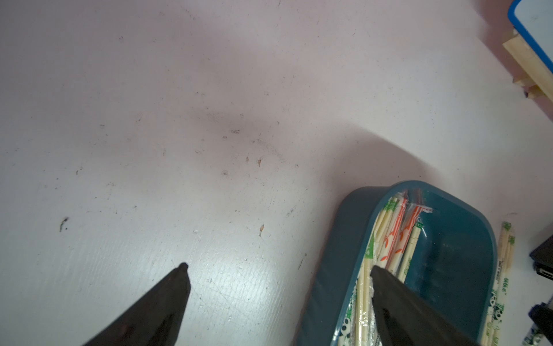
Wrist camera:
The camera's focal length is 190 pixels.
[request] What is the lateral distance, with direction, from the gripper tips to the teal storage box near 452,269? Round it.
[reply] Roughly 0.20 metres right for the teal storage box near 452,269.
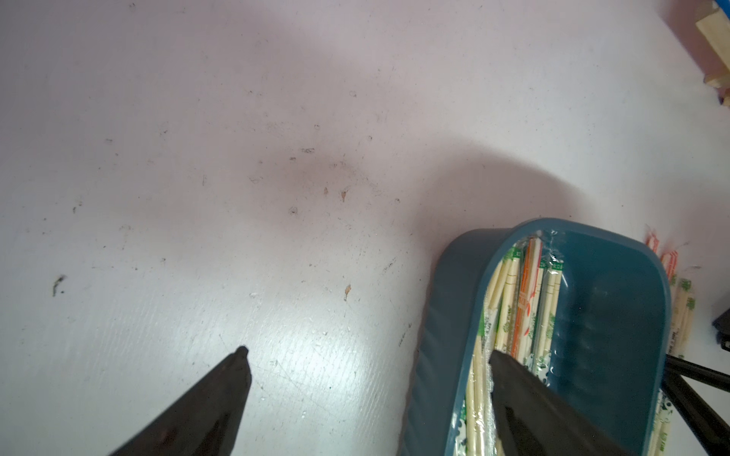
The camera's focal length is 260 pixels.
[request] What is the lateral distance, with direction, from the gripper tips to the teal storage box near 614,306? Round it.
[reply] Roughly 0.21 metres right for the teal storage box near 614,306.
